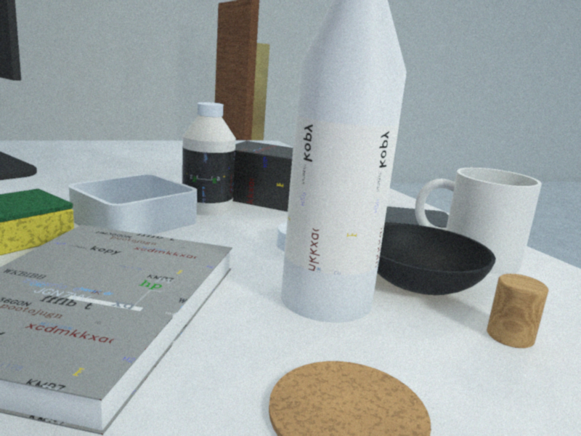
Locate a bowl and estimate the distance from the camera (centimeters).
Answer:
(432, 256), 50.4 centimeters

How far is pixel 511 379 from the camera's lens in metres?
0.332

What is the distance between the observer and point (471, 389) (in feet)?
1.044

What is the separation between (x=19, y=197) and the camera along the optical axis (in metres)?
0.494

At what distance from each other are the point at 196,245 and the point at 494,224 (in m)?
0.287

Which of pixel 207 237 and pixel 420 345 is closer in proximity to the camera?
pixel 420 345

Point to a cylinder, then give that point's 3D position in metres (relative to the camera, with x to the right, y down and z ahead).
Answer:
[517, 310], at (0.163, 0.067, 0.362)

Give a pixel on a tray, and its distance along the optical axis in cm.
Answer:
(136, 212), 50.7 cm

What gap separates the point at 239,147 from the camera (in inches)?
26.17

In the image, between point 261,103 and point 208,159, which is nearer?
point 208,159

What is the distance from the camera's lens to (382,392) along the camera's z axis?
0.987 feet

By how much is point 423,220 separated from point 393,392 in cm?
27.8

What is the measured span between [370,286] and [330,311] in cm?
3.8

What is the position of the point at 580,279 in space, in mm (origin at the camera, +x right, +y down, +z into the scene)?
(293, 62, 509)

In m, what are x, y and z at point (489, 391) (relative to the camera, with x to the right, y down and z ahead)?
(0.125, 0.109, 0.318)

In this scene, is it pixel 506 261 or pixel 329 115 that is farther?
pixel 506 261

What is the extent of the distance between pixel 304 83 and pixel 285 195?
296mm

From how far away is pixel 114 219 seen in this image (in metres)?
0.494

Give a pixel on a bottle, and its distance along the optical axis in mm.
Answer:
[209,160], 585 mm

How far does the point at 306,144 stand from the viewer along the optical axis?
35.5 cm

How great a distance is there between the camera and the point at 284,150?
67.2 cm
